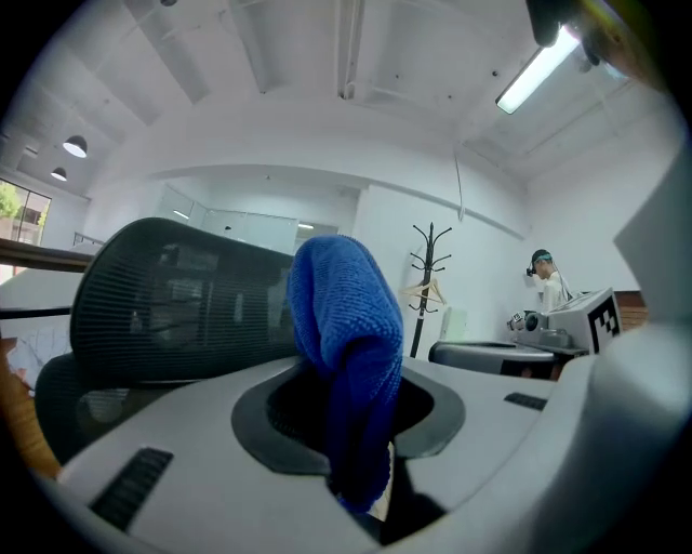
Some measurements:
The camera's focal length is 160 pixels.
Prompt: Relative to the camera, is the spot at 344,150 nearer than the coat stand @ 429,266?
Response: No

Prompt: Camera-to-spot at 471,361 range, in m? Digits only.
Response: 0.10

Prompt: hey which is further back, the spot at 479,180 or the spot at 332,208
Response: spot at 332,208

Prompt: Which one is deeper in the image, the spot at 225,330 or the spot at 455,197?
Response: spot at 455,197

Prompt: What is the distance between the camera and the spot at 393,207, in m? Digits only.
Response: 1.44

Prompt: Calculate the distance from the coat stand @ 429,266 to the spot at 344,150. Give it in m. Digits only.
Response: 1.37

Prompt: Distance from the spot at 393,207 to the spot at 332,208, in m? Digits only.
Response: 2.11

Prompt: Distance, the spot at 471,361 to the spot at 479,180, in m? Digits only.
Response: 2.43

